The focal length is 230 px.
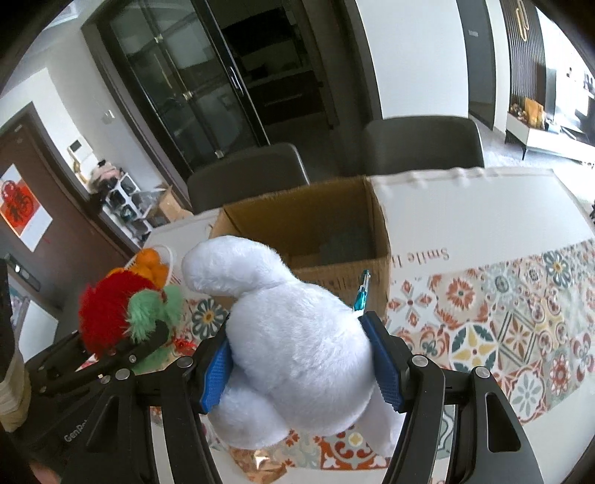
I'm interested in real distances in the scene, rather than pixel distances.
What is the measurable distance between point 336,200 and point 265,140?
4.184 feet

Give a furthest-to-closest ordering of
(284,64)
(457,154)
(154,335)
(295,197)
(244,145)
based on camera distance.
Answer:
(284,64), (244,145), (457,154), (295,197), (154,335)

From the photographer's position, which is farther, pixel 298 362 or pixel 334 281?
pixel 334 281

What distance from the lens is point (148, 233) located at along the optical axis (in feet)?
5.503

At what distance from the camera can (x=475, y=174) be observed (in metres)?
0.441

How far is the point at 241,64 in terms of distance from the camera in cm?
226.1

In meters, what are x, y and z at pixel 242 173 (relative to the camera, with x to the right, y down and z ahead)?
(-0.161, -0.228, 0.587)

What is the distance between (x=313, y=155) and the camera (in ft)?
6.789

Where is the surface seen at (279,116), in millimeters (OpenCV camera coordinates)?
(-296, -1929, 2733)

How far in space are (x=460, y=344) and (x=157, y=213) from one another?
6.258ft

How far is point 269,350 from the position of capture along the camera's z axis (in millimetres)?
81

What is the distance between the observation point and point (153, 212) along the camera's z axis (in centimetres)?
147.7

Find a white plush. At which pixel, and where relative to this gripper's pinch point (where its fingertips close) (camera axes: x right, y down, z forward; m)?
(294, 335), offset (-0.004, -0.007, -0.047)

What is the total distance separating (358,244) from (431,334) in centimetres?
18.5

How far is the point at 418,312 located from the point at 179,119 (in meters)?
1.711

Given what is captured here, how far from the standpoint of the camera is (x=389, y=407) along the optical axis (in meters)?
0.083

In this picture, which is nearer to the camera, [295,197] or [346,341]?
[346,341]

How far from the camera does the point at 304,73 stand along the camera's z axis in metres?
2.233
